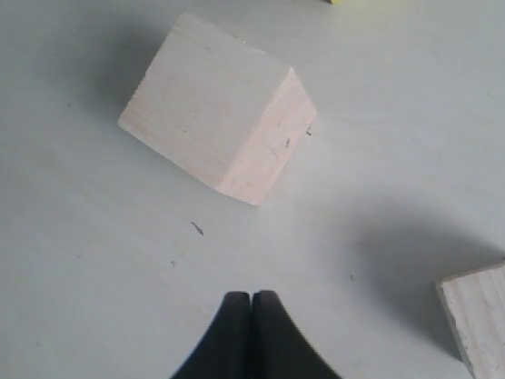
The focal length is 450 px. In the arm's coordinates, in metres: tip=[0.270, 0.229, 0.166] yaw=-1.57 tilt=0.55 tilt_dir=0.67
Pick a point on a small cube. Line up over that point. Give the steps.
Small cube: pixel (223, 109)
Going straight down, the gripper lands at: (343, 271)
Error right in the image ≈ -0.056 m
Error up in the image ≈ 0.093 m
Image right, in the arm's axes = (cos(yaw), sin(yaw)) = (cos(-1.57), sin(-1.57)) = (0.001, -1.000)
Image up, in the arm's axes = (-sin(yaw), cos(yaw)) = (1.000, 0.001)
Move = error right · image right + error up · image up = -0.056 · (0.001, -1.000) + 0.093 · (1.000, 0.001) = (0.093, 0.056) m
Goal = tip + move = (0.270, 0.229) + (0.093, 0.056) = (0.363, 0.285) m
Distance to move = √(0.093² + 0.056²) = 0.109 m
Lined up to begin with (within 0.02 m)? 0.109 ≥ 0.02, so no
